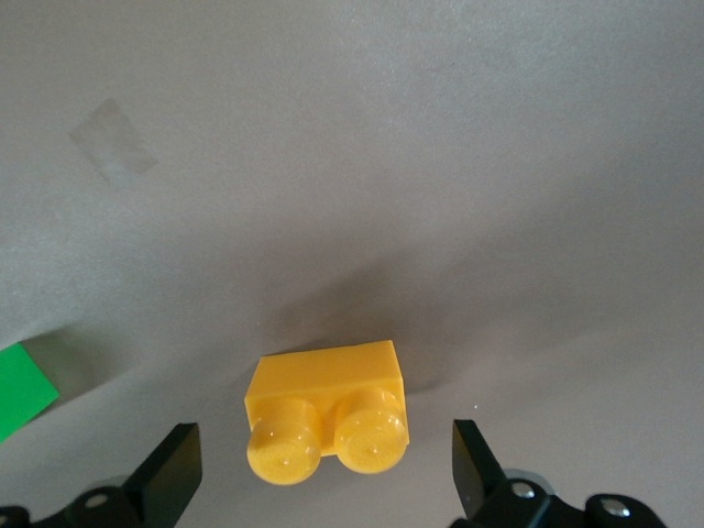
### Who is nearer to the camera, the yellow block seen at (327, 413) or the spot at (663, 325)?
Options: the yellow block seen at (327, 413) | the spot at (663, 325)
the yellow block seen at (327, 413)

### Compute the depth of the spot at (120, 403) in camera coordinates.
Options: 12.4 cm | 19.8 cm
19.8 cm

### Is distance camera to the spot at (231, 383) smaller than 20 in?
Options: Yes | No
Yes

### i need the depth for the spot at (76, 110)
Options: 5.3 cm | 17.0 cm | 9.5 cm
17.0 cm

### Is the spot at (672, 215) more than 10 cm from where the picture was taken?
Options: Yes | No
Yes

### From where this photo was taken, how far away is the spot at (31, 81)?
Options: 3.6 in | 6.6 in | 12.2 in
6.6 in

